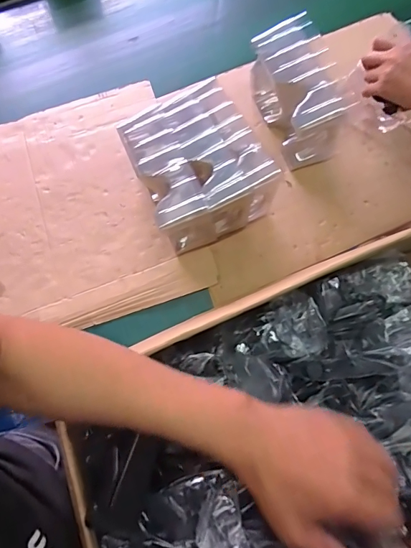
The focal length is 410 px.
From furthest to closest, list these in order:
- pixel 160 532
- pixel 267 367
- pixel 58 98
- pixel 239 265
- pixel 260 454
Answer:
pixel 58 98
pixel 239 265
pixel 267 367
pixel 160 532
pixel 260 454

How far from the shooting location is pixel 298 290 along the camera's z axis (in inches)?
20.23

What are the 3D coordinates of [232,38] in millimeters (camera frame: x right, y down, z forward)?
(52, -443, 728)

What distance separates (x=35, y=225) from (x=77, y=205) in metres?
0.072

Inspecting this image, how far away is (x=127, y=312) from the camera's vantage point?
1.972 ft

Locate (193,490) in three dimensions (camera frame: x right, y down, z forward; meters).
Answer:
(-0.013, 0.213, 0.426)

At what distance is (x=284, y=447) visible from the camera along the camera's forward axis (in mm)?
314

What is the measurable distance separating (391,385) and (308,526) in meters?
0.247

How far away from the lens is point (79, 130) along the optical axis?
25.69 inches

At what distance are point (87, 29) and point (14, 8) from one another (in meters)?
0.157

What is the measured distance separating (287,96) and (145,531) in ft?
2.016

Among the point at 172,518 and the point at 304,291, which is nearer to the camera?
the point at 172,518

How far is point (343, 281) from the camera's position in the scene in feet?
1.686

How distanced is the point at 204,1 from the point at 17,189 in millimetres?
497

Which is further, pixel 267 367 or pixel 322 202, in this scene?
pixel 322 202

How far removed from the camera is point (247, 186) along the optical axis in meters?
0.498

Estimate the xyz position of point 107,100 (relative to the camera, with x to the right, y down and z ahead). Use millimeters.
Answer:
(-169, -299, 667)

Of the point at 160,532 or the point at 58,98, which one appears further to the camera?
the point at 58,98

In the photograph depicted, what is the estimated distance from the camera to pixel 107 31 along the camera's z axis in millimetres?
715

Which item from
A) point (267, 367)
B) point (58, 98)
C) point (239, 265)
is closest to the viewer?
point (267, 367)

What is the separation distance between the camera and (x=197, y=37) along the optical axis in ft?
2.379

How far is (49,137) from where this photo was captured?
2.135 feet

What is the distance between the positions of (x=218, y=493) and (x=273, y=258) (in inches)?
12.52
